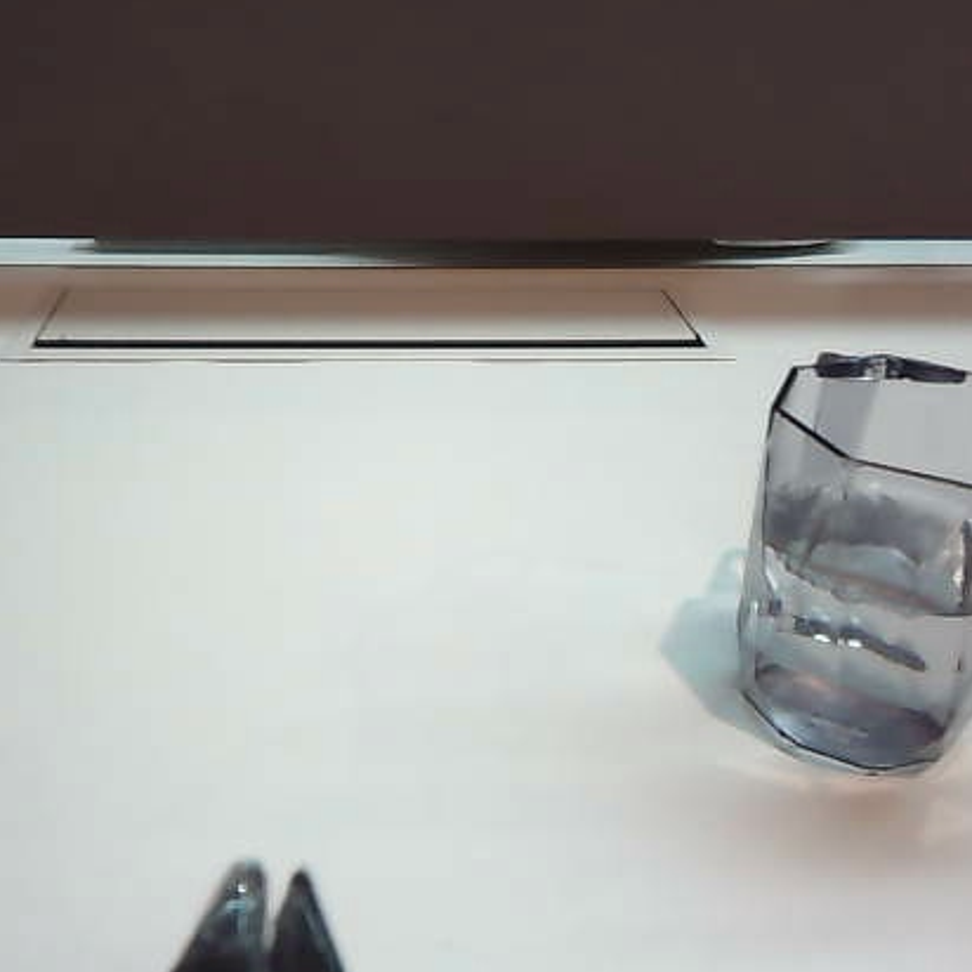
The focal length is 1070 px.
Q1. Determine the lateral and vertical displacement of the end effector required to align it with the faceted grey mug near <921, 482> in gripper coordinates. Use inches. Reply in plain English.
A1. The alignment correction needed for the faceted grey mug near <921, 482> in the end effector's frame is 5.6 inches right and 1.9 inches down.

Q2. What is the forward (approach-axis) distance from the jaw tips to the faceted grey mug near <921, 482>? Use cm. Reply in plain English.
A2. Moving straight along its axis, the tool tip reaches the level of the faceted grey mug near <921, 482> after 16.9 centimeters.

